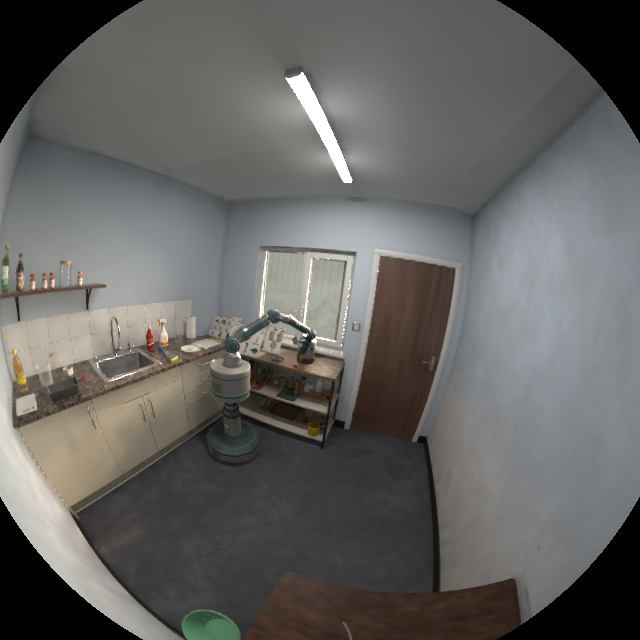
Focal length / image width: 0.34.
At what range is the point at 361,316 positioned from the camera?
7.206 feet

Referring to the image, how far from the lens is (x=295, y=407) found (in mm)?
2533

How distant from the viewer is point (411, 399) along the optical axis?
214.4cm

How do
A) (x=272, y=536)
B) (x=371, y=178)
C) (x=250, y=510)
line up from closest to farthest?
(x=272, y=536) < (x=250, y=510) < (x=371, y=178)

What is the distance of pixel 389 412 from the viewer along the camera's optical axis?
2234 mm

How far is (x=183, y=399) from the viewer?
162.2cm

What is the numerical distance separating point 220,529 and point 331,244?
2688 millimetres

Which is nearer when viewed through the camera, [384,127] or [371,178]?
[384,127]

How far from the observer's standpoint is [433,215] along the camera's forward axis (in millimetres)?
1832

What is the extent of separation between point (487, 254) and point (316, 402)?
2092 millimetres

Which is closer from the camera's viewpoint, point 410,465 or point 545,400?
point 545,400

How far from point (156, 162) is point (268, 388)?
2.50 metres

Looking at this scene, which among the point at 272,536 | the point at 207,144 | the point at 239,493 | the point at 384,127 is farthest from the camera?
the point at 239,493

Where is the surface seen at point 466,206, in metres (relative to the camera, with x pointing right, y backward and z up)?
(1.385, -1.566, 1.073)

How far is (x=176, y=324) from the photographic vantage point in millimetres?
2076

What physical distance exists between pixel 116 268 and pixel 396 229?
263.0 cm

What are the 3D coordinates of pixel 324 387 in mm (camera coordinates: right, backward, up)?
(51, -2422, -766)

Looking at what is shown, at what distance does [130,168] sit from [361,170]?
2.01 m

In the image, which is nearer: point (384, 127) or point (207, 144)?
point (384, 127)

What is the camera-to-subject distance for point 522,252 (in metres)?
0.88

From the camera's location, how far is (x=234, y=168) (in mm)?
1516

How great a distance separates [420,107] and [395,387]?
235.9 cm

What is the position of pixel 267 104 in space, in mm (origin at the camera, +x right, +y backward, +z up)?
(-276, -738, 1134)
